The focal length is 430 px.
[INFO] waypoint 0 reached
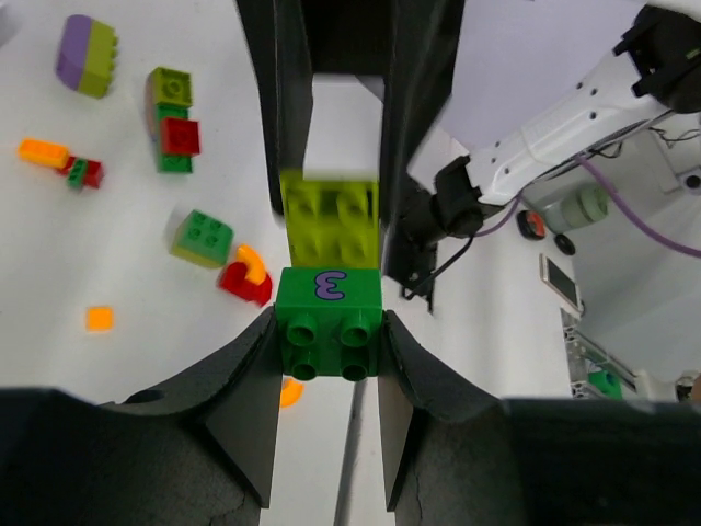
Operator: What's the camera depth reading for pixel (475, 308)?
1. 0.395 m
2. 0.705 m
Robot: 2. 0.705 m
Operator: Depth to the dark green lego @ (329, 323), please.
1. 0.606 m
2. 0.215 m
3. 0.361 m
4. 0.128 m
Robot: 4. 0.128 m
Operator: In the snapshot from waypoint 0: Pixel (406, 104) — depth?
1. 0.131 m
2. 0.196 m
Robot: 1. 0.131 m
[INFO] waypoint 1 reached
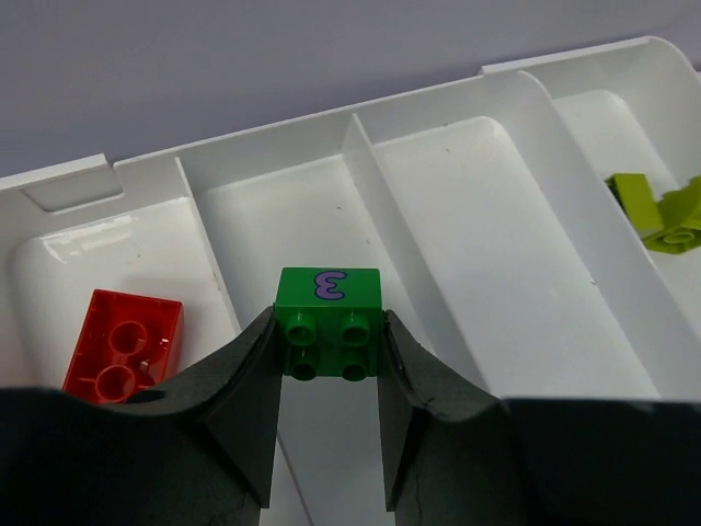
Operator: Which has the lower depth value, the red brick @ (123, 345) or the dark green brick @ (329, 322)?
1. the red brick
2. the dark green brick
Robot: 2. the dark green brick
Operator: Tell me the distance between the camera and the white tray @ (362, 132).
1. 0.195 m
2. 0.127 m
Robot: 1. 0.195 m
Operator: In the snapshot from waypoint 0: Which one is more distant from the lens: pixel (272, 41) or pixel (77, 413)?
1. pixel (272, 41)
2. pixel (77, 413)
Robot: 1. pixel (272, 41)
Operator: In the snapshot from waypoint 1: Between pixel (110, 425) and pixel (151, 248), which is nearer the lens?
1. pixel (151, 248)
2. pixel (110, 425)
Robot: 2. pixel (110, 425)
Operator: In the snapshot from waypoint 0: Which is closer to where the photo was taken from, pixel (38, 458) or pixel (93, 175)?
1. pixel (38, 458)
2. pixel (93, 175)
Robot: 1. pixel (38, 458)
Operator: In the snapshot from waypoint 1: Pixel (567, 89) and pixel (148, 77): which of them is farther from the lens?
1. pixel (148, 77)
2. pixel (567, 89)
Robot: 2. pixel (567, 89)
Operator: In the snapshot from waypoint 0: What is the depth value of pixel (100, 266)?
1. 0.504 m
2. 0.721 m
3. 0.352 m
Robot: 3. 0.352 m
